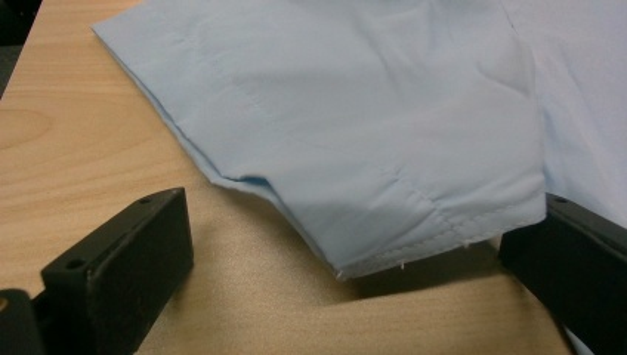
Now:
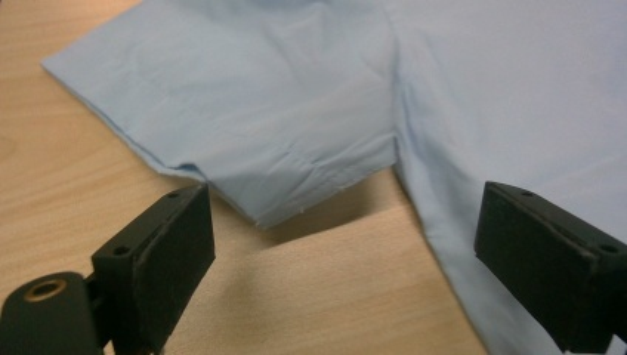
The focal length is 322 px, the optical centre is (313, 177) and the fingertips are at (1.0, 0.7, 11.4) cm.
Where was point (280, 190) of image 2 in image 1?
[383, 232]
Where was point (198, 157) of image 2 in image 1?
[268, 169]
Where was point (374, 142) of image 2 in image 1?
[522, 185]
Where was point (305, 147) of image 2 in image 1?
[421, 175]
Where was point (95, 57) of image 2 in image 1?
[152, 28]
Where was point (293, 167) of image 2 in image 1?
[407, 203]
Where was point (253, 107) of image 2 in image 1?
[336, 111]
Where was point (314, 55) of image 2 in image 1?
[416, 56]
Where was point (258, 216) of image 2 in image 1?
[342, 265]
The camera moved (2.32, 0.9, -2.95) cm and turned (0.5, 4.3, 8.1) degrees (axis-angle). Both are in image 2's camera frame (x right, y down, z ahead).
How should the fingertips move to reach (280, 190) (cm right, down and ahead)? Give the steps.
In image 1: (383, 232)
Lens distortion: small
Corrected for the turn = (383, 232) rotated by (-0.5, -4.3, -8.1) degrees = (365, 225)
Disparity in x = 365 − 280 = 85 px
Pixels from centre = 365 − 313 = 52 px
Depth = (focal length × move right − pixels from centre × move ahead) / disparity = (322 × 2.32 − 52 × (-2.95)) / 85 = (747.04 − (-153.4)) / 85 = 900.44 / 85 = 10.6 cm
Right of the camera = (x − centre x) × depth / focal length = (280 − 313) × 10.6 / 322 = -1.1 cm
Down from the camera = (y − centre y) × depth / focal length = (190 − 177) × 10.6 / 322 = 0.4 cm
From the fingertips = (right, down, depth) − fingertips = (-1.1, 0.4, 10.6) − (1.0, 0.7, 11.4) = (-2.1, -0.3, -0.8) cm
Between the fingers? maybe
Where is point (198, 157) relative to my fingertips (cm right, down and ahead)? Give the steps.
In image 1: (268, 169)
Lens distortion: small
Corrected for the turn = (268, 169) rotated by (-0.5, -4.3, -8.1) degrees = (243, 180)
Disparity in x = 243 − 198 = 45 px
Pixels from centre = 243 − 313 = -70 px
Depth = (focal length × move right − pixels from centre × move ahead) / disparity = (322 × 2.32 − (-70) × (-2.95)) / 45 = (747.04 − 206.5) / 45 = 540.54 / 45 = 12.0 cm
Right of the camera = (x − centre x) × depth / focal length = (198 − 313) × 12.0 / 322 = -4.3 cm
Down from the camera = (y − centre y) × depth / focal length = (157 − 177) × 12.0 / 322 = -0.7 cm
From the fingertips = (right, down, depth) − fingertips = (-4.3, -0.7, 12.0) − (1.0, 0.7, 11.4) = (-5.3, -1.4, 0.6) cm
Between the fingers? no
